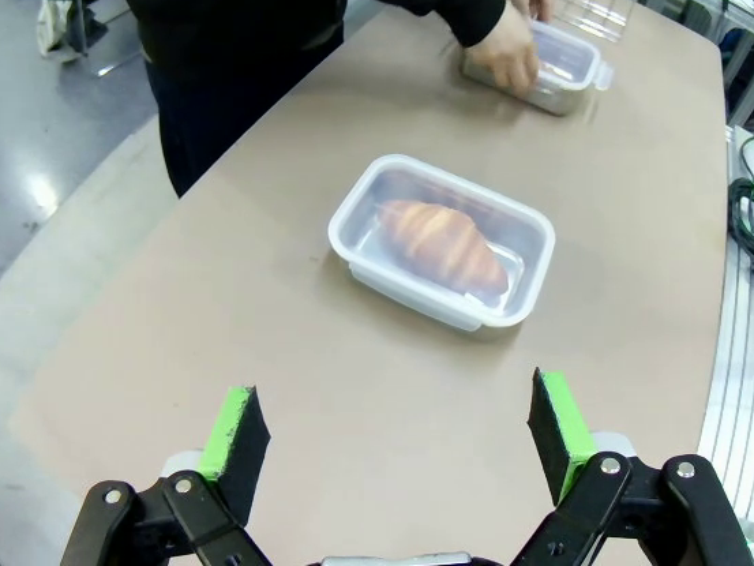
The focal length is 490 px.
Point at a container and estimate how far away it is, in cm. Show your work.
Pixel: (517, 232)
Opposite edges: (342, 201), (540, 288)
Apparent size = √((540 - 342)² + (288 - 201)²) = 216 px
Real size ≈ 19.9 cm
Depth = focal length × real size / apparent size = 490 × 19.9 / 216 = 45.1 cm
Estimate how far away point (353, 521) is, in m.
0.349
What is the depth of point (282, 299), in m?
0.454
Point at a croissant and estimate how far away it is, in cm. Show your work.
Pixel: (438, 242)
Opposite edges: (379, 217), (504, 271)
Apparent size = √((504 - 379)² + (271 - 217)²) = 136 px
Real size ≈ 13.5 cm
Depth = focal length × real size / apparent size = 490 × 13.5 / 136 = 48.6 cm
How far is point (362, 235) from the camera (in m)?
0.494
